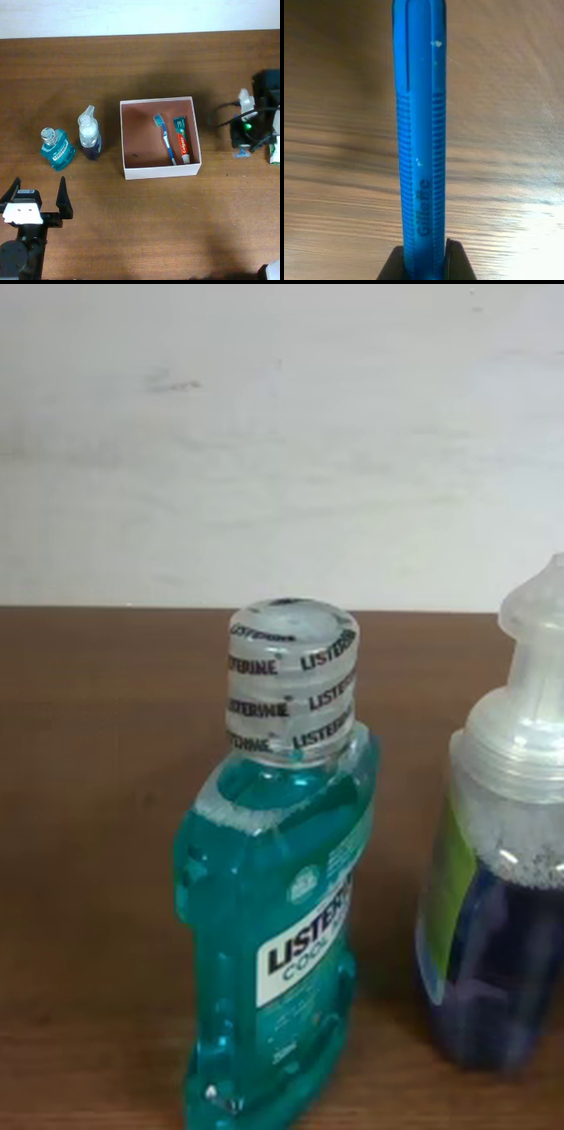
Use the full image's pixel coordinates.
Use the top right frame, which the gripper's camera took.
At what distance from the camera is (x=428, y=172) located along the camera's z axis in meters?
0.07

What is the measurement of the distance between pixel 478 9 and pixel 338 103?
0.07m

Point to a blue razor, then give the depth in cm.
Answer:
(418, 121), 6.2 cm

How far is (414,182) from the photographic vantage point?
0.07 meters

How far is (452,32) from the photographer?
13.2 cm

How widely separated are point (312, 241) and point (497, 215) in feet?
0.33

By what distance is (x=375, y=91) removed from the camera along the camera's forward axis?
0.463ft

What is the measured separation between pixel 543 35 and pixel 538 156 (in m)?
0.05

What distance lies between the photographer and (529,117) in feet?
0.46

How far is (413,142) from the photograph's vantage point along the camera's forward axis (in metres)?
0.06

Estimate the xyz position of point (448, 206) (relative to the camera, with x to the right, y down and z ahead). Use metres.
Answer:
(0.012, 0.033, 0.155)

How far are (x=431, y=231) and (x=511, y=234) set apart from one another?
10.0 cm

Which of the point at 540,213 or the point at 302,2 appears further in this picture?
the point at 540,213

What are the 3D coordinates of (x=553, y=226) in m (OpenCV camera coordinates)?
(0.064, 0.043, 0.154)

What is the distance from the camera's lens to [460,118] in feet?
0.47

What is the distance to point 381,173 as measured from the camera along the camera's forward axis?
15.2cm

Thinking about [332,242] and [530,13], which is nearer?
[530,13]
